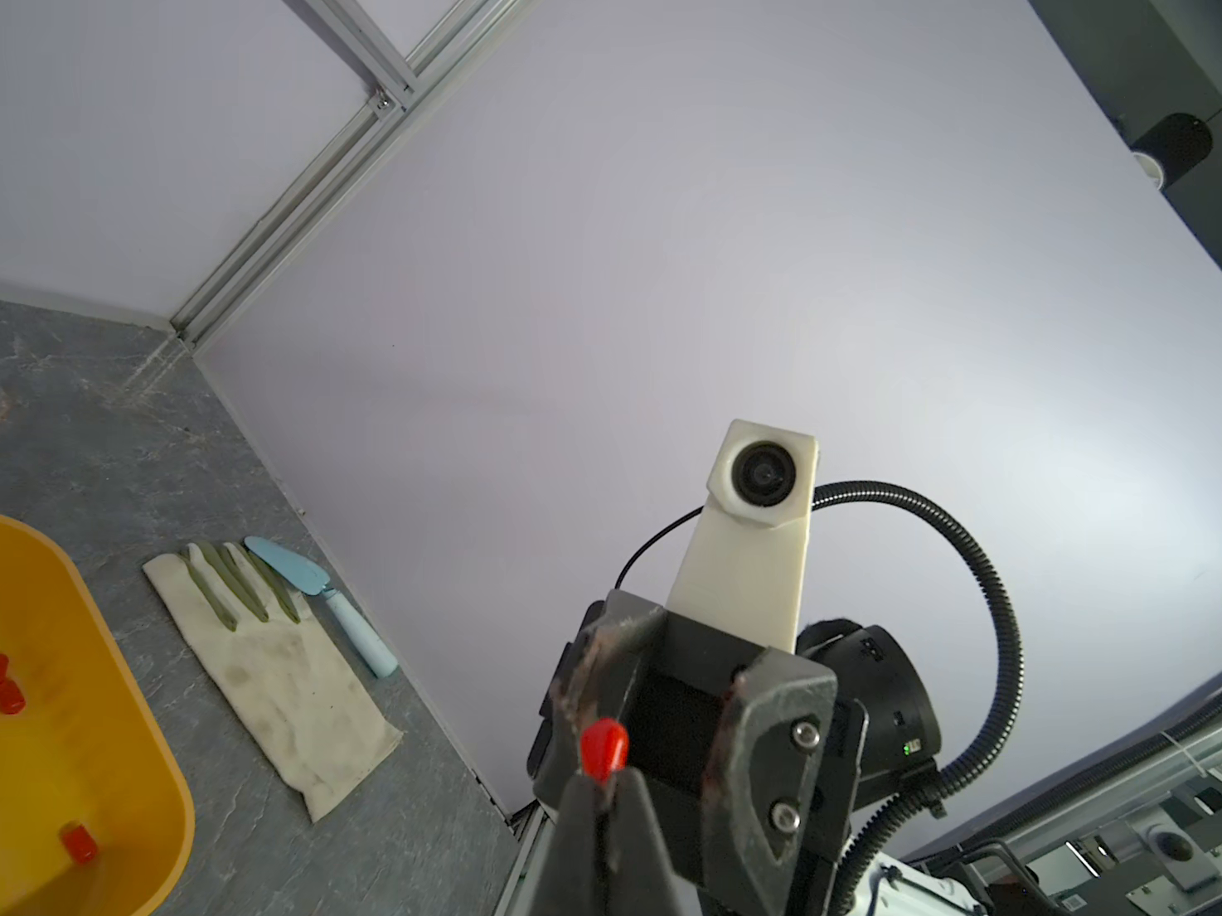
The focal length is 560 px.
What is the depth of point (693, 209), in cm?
62.3
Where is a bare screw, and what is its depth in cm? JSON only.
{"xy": [785, 816], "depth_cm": 13.0}
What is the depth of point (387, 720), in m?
0.592
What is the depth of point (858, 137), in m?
0.592
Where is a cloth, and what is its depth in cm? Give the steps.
Position in the image: (265, 651)
Edges: (190, 544), (360, 782)
Size in the image = √((360 - 190)² + (782 - 544)²) = 292 px
True size ≈ 25.3 cm
Depth = focal length · true size / size in the image = 560 · 25.3 / 292 = 48.5 cm
